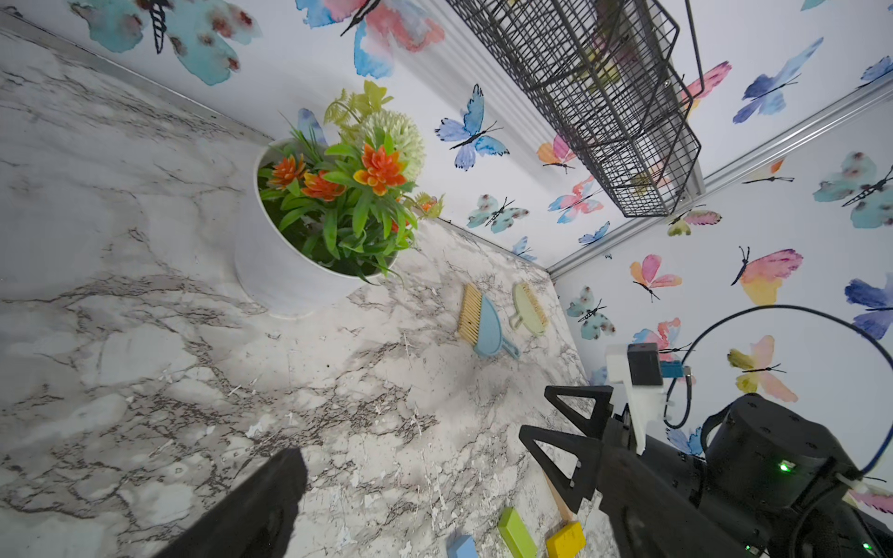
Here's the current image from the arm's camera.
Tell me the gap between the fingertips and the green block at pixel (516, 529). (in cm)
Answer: 40.1 centimetres.
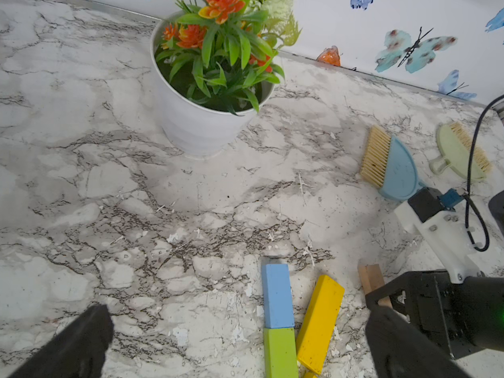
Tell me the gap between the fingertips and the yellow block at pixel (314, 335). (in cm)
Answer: 24.4 centimetres.
